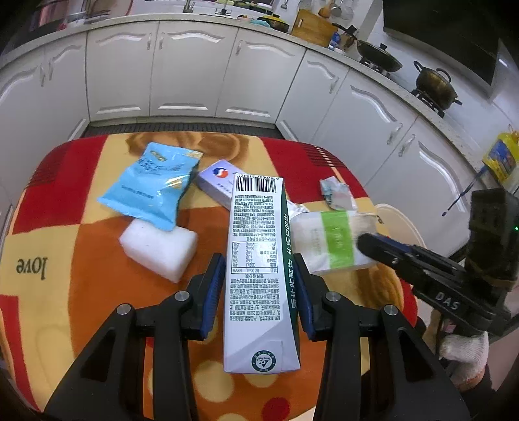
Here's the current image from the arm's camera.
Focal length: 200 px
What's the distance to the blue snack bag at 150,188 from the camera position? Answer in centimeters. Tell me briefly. The depth of the blue snack bag at 150,188 is 15.2 centimeters.
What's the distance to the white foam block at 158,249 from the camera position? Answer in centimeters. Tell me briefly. The depth of the white foam block at 158,249 is 13.9 centimeters.
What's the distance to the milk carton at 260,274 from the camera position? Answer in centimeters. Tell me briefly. The depth of the milk carton at 260,274 is 9.4 centimeters.
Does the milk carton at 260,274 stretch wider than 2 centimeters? Yes
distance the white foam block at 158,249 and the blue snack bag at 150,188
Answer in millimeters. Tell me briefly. Straight-line distance, the white foam block at 158,249 to the blue snack bag at 150,188: 53 millimeters.
